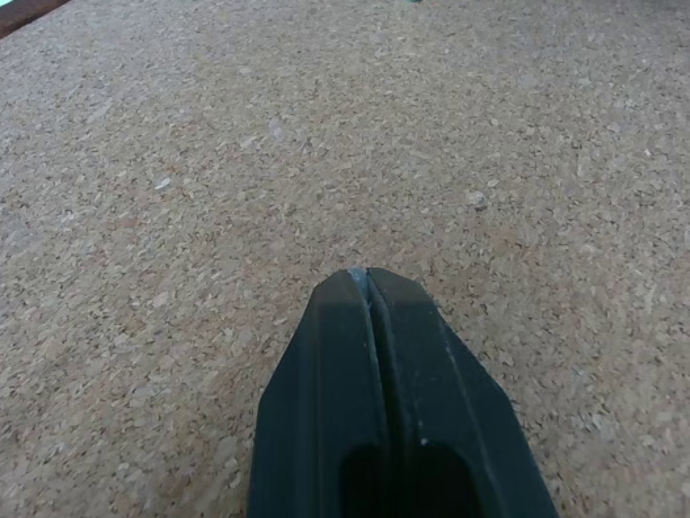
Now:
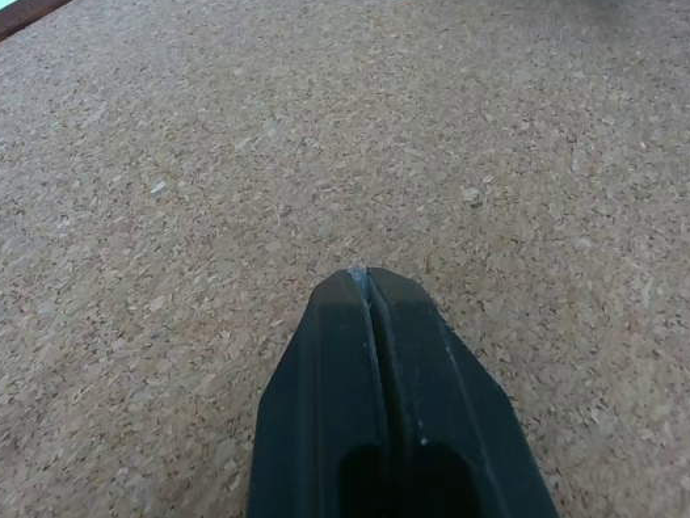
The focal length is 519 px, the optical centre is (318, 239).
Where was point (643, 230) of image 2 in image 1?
[647, 237]
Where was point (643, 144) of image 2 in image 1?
[648, 152]
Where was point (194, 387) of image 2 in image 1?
[196, 384]
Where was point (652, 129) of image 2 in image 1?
[657, 137]
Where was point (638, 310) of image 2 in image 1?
[640, 316]
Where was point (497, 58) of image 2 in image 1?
[504, 63]
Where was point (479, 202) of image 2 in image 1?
[484, 206]
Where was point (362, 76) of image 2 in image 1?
[369, 78]
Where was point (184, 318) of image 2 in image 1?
[187, 314]
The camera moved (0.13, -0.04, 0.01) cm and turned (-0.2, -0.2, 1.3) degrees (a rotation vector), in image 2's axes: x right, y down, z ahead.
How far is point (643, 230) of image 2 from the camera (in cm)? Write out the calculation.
In image 1: (647, 237)
Lens distortion: small
With the camera's turn undone = (647, 237) rotated by (0.2, 0.2, -1.3) degrees = (649, 228)
Parallax in x = 649 − 643 = 6 px, too small to triangulate
Estimated depth ≈ 11.1 cm
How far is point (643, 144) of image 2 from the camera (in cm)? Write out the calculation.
In image 1: (648, 152)
Lens distortion: small
With the camera's turn undone = (648, 152) rotated by (0.2, 0.2, -1.3) degrees = (649, 142)
Parallax in x = 649 − 643 = 6 px, too small to triangulate
Estimated depth ≈ 12.8 cm
